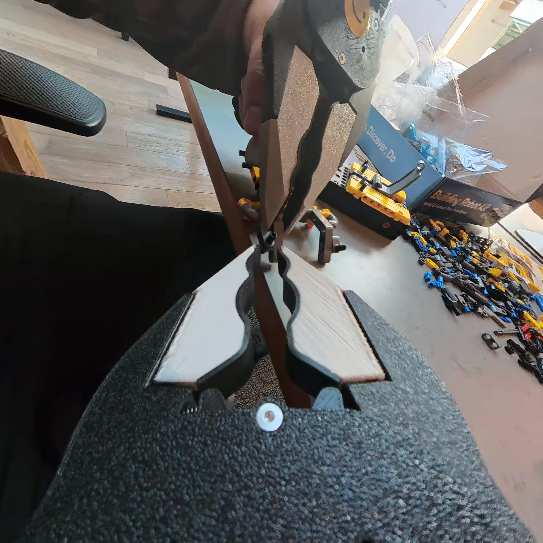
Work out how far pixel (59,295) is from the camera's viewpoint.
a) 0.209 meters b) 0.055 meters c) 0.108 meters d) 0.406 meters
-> a
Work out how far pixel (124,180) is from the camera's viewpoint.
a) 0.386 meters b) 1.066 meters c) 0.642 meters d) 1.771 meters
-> b
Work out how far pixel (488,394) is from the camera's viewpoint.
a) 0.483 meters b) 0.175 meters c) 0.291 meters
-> b
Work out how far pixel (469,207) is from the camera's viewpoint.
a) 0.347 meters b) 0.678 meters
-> a
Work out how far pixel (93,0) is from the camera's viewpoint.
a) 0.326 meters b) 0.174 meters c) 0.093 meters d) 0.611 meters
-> b
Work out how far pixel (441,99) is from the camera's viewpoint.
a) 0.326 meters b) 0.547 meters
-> a
